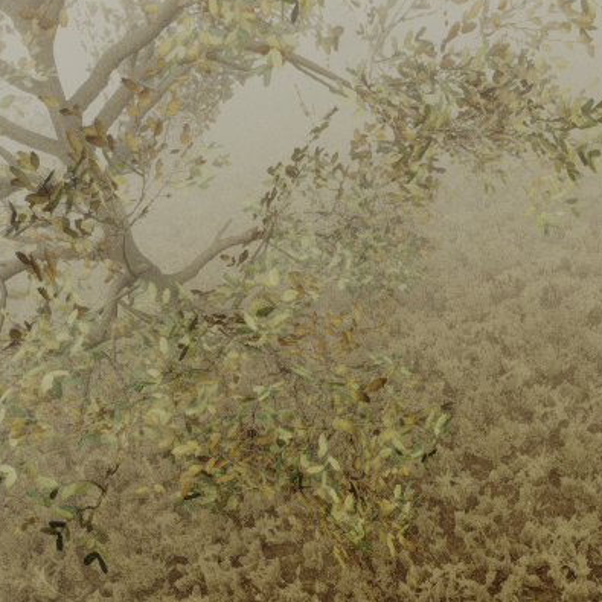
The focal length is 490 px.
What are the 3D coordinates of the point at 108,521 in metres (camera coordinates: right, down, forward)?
(-2.92, 3.40, 7.59)

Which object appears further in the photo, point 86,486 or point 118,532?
point 118,532

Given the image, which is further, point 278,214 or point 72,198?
point 278,214

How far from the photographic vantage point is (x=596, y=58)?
64.6 ft

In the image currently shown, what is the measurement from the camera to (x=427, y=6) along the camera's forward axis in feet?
18.3

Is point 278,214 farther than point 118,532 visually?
No

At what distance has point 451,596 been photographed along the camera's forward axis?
18.8 feet

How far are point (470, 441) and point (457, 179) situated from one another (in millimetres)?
8684

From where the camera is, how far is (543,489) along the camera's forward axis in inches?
248

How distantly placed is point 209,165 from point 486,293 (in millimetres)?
14446

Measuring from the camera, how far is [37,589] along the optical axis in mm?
6936

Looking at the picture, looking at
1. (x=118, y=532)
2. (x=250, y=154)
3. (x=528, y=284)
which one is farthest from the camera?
(x=250, y=154)

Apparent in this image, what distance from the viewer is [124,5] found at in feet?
27.2

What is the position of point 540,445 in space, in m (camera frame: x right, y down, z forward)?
(3.57, 2.16, 7.02)

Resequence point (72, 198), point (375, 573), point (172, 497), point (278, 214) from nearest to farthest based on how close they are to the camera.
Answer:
1. point (72, 198)
2. point (278, 214)
3. point (375, 573)
4. point (172, 497)

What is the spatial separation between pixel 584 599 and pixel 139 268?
22.1ft

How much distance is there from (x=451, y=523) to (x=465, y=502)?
1.12ft

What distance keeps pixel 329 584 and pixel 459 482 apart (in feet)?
7.11

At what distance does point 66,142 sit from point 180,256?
8129 millimetres

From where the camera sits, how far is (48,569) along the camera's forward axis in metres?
7.54

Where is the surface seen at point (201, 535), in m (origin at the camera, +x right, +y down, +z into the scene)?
(-1.35, 3.25, 6.75)

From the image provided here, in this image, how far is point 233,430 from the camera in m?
4.14
